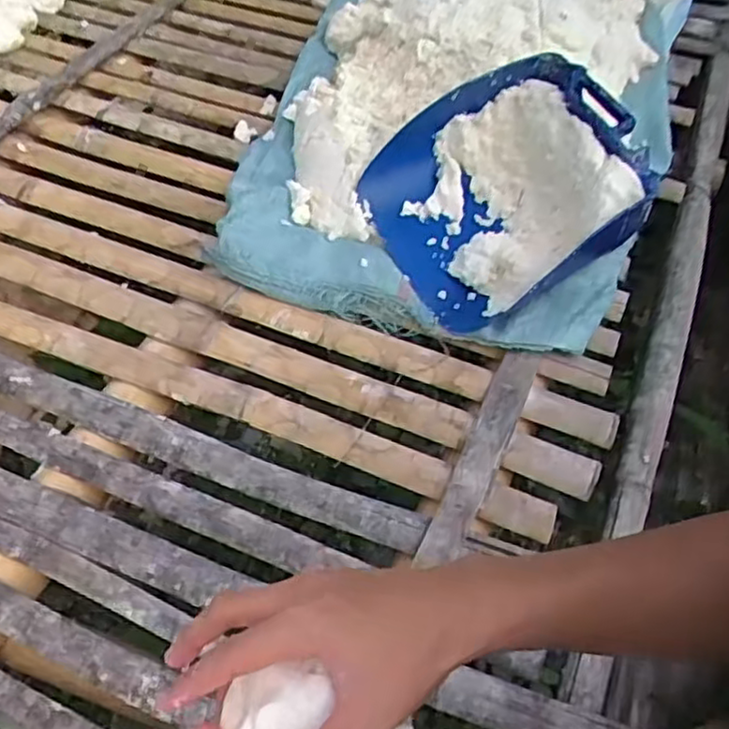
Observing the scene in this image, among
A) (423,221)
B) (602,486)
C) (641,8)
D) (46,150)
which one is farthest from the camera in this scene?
(641,8)

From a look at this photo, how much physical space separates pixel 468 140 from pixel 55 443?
0.651 meters

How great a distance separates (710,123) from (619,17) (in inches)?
8.70

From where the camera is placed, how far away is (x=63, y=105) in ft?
3.723

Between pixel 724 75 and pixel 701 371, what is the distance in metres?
0.643

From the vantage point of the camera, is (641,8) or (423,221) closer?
(423,221)

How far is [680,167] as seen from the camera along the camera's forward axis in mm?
1051

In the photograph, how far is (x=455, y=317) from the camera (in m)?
0.889

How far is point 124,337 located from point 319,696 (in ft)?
2.076

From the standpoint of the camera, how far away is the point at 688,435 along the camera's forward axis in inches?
59.06

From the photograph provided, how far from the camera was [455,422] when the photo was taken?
82.1 centimetres

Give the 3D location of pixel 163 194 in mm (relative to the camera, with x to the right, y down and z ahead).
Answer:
(-281, -238, 1001)

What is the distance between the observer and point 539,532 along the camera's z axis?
0.756 m

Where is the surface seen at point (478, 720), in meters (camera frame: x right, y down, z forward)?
(0.104, 0.324, 0.653)

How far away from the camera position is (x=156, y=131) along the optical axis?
1.113m

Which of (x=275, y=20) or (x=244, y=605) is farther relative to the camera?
(x=275, y=20)

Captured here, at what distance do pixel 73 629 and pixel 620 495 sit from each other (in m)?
0.577

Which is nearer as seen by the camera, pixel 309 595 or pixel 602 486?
pixel 309 595

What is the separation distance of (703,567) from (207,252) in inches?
27.70

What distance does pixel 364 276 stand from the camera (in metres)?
0.908

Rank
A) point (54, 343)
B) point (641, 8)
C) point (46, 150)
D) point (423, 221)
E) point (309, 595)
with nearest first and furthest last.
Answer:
1. point (309, 595)
2. point (54, 343)
3. point (423, 221)
4. point (46, 150)
5. point (641, 8)

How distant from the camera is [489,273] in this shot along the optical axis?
2.939ft

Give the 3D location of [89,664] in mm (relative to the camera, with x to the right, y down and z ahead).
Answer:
(-261, 284, 678)
